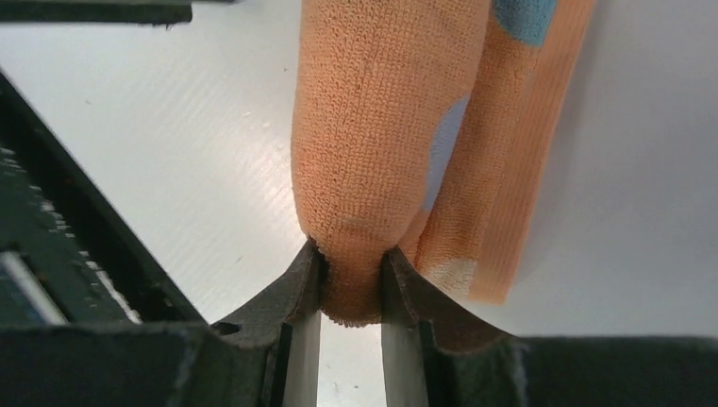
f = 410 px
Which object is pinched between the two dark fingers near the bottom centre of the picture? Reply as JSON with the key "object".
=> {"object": "towel"}
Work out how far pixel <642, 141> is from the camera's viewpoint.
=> About 0.137 m.
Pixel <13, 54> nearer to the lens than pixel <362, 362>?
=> No.
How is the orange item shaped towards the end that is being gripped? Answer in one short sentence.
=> It is thick and rounded, narrowing where it is pinched.
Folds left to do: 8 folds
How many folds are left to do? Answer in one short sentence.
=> There are 8 folds left to do.
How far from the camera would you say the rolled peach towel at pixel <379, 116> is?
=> About 0.112 m.
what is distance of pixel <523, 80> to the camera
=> About 0.138 m.
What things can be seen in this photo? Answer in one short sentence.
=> A folded orange towel, a black two-fingered gripper, a white surface and some dark objects at the left are in view.
